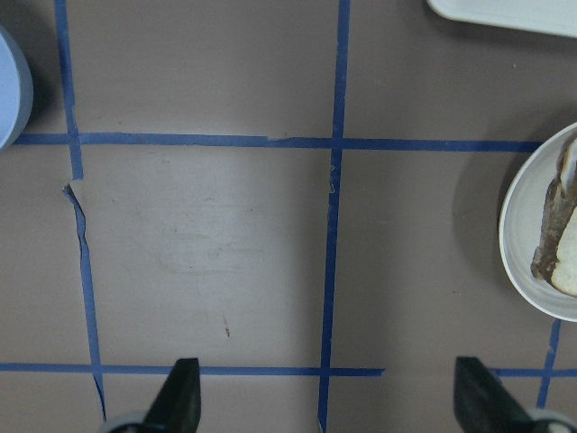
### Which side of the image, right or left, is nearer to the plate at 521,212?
right

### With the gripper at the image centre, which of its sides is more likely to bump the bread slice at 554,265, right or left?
right

